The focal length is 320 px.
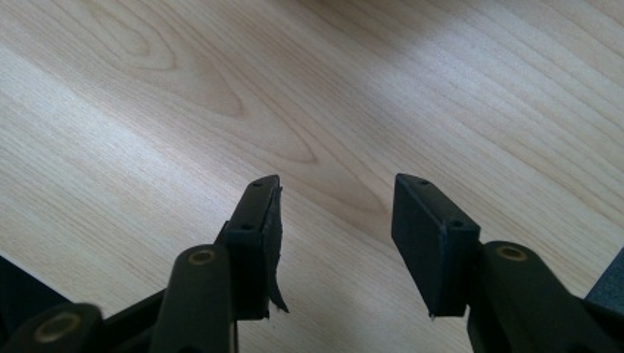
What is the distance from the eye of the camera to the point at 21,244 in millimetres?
147

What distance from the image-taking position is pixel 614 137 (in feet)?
0.48

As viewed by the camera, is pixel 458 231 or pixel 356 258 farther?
pixel 356 258

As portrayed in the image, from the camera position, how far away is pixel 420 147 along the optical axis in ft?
0.48

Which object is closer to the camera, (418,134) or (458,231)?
(458,231)

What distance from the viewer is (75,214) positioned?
14.6 centimetres

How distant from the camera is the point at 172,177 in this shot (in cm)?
14.6

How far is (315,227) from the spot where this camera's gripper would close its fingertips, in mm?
39

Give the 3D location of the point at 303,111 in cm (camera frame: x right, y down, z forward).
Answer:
(-0.3, -3.0, 14.5)

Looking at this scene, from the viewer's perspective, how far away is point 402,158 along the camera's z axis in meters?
0.15

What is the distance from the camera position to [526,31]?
14.3 centimetres

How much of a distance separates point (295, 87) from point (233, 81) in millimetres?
28

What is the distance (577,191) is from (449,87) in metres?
0.08

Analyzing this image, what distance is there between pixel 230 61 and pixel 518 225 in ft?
0.50

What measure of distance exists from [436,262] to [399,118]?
0.279 feet

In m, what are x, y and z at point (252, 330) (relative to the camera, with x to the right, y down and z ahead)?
(-0.027, 0.072, 0.150)

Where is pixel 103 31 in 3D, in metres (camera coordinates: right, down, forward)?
(-0.093, -0.065, 0.142)

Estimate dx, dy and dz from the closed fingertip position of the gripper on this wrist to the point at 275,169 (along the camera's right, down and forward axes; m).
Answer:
(-0.025, -0.012, 0.034)

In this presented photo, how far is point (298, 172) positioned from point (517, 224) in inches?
4.14

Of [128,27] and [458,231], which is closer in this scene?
[458,231]

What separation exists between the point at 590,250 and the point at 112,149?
0.23 metres

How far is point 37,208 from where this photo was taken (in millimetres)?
146

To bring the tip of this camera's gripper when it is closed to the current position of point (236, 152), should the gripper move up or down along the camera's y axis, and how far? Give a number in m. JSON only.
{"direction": "up", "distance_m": 0.020}

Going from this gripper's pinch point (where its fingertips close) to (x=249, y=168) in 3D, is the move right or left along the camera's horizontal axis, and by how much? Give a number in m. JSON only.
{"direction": "left", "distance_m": 0.037}

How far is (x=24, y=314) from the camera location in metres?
0.15
